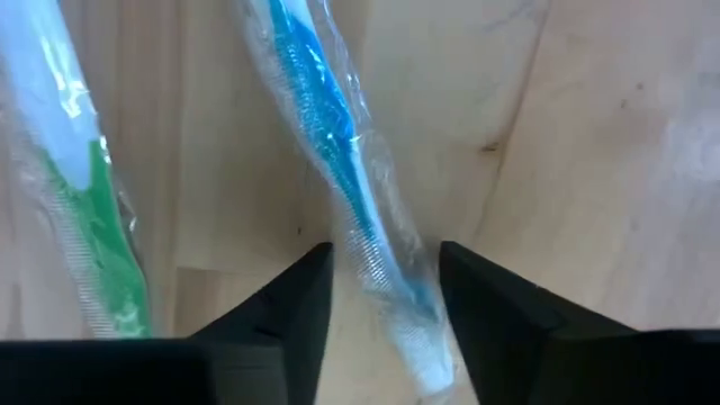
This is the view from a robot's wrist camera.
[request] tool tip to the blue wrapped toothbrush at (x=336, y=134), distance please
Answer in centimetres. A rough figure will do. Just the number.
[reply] 4
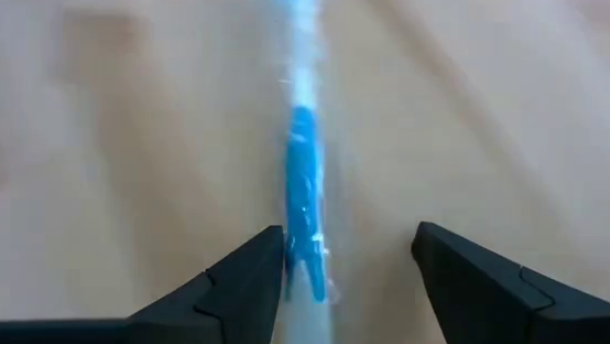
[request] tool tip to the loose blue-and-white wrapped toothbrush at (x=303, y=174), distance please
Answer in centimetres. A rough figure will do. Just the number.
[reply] 3
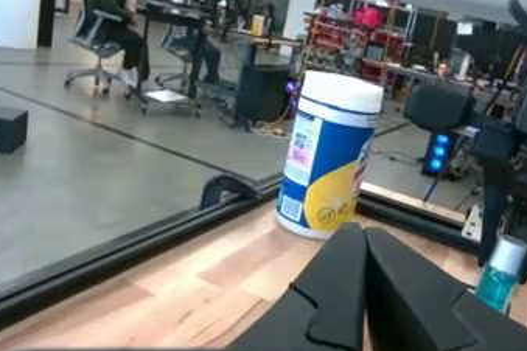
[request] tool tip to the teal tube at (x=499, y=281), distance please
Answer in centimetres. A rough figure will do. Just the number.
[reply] 23
